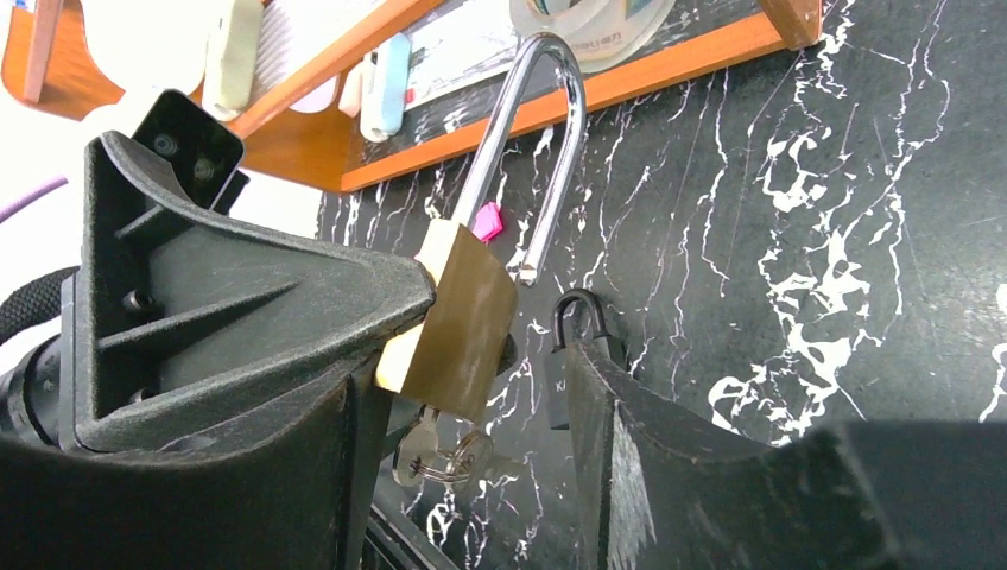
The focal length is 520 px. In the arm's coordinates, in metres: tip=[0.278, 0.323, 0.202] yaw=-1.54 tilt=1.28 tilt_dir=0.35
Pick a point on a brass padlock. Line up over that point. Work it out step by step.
Brass padlock: at (438, 361)
Where the gripper would land: (477, 351)
Gap right in the image ≈ 0.007 m (measured parallel to the ground, though from here the point appears left of the landing spot)
Gap up in the image ≈ -0.005 m
Image right, in the arm's axes = (cos(yaw), sin(yaw)) = (cos(-1.54), sin(-1.54)) = (0.031, -1.000)
Image up, in the arm's axes = (-sin(yaw), cos(yaw)) = (1.000, 0.031)
Move = gap right × image right + gap up × image up = 0.007 × (0.031, -1.000) + (-0.005) × (1.000, 0.031) = (-0.005, -0.007) m
Goal = tip + move = (0.278, 0.323) + (-0.005, -0.007) = (0.273, 0.316) m
Distance to move = √((-0.005)² + (-0.007)²) = 0.009 m
Lined up before the move (within 0.02 m)? 0.009 < 0.02, so yes
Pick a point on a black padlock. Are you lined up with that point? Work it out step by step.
Black padlock: at (568, 302)
Where the gripper would land: (477, 351)
Gap right in the image ≈ -0.102 m (measured parallel to the ground, though from here the point appears right of the landing spot)
Gap up in the image ≈ 0.062 m
Image right, in the arm's axes = (cos(yaw), sin(yaw)) = (cos(-1.54), sin(-1.54)) = (0.031, -1.000)
Image up, in the arm's axes = (-sin(yaw), cos(yaw)) = (1.000, 0.031)
Move = gap right × image right + gap up × image up = -0.102 × (0.031, -1.000) + 0.062 × (1.000, 0.031) = (0.059, 0.104) m
Goal = tip + move = (0.278, 0.323) + (0.059, 0.104) = (0.337, 0.427) m
Distance to move = √(0.059² + 0.104²) = 0.120 m
Lined up (within 0.02 m)? 0.120 ≥ 0.02, so no
